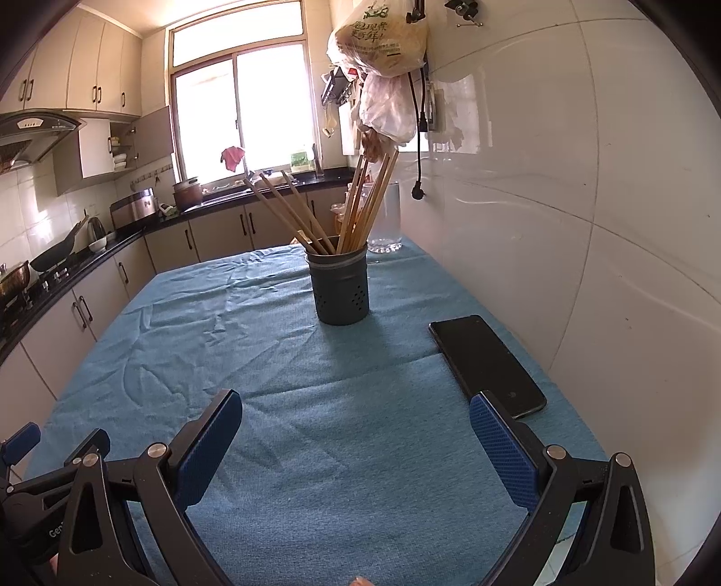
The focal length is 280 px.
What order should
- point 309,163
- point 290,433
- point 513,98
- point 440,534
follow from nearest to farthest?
point 440,534 < point 290,433 < point 513,98 < point 309,163

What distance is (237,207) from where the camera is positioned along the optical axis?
1.418m

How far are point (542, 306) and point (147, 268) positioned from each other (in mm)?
1924

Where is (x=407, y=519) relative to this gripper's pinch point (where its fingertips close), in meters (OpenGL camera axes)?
(0.036, -0.111, -0.024)

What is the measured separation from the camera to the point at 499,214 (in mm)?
457

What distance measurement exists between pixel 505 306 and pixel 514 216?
18.2cm

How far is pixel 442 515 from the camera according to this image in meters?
0.151

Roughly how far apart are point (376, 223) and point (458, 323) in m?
0.329

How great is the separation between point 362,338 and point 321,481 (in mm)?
189

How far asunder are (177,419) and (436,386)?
0.912ft

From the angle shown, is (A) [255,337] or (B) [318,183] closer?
(A) [255,337]

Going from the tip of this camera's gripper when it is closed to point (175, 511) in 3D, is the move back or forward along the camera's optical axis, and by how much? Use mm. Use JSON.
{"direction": "back", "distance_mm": 89}

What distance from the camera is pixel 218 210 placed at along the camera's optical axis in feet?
4.583

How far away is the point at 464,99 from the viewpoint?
424mm

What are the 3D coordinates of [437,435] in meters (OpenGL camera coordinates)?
(0.071, -0.106, -0.215)

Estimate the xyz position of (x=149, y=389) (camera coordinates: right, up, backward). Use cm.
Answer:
(-26.5, -9.9, -27.4)

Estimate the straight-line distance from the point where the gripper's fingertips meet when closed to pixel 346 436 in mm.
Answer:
119

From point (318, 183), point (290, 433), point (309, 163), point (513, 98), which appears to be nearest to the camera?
point (290, 433)

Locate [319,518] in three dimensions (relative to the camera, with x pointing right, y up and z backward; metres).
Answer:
(-0.026, -0.149, -0.159)

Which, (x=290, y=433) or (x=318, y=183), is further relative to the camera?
(x=318, y=183)

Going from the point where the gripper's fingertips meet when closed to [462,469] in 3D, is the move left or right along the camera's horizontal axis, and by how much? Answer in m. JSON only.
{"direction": "right", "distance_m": 0.084}

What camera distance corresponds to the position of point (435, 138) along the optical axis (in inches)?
23.54

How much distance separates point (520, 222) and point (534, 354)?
23.8cm

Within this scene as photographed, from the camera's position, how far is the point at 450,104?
1.565ft

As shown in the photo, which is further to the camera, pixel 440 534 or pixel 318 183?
pixel 318 183

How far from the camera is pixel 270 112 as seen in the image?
163.0 centimetres

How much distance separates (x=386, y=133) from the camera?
0.676 metres
